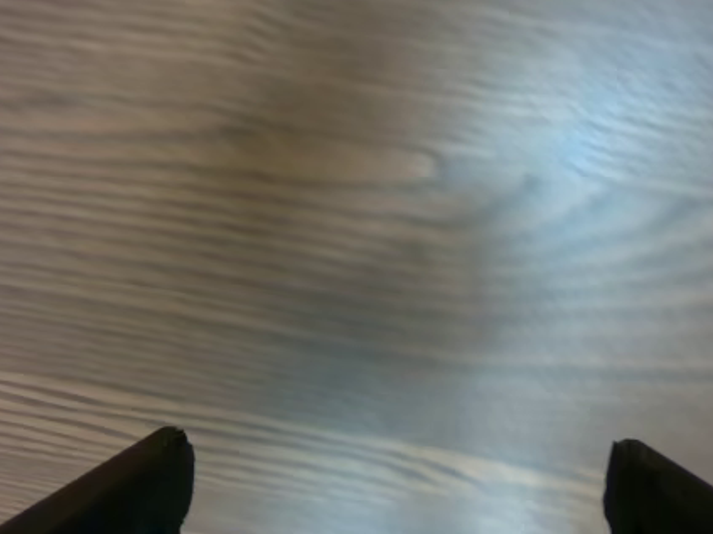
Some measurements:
Input: Tell me how far into the scene the spot at 361,280 sits, measured from the camera. Give it in cm. Return JSON.
Output: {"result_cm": 22.5}
Input: Tell me how far into the scene the spot at 380,128 sits, measured from the camera. Give it in cm. Return JSON.
Output: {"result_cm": 21.0}
Input: Tell me how far into the scene the spot at 292,443 sits, measured from the camera. Give it in cm. Return JSON.
Output: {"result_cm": 24.5}
Input: Tell me how far into the scene the spot at 467,315 sits, measured from the camera. Give it in cm. Return JSON.
Output: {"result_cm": 22.1}
